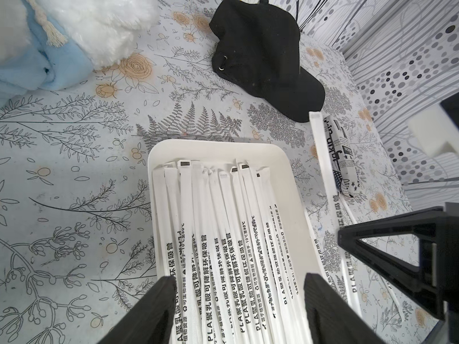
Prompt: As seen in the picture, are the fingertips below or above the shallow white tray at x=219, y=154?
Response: Below

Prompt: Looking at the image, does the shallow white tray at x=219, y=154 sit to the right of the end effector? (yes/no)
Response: No

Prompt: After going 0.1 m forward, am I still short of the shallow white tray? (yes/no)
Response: Yes

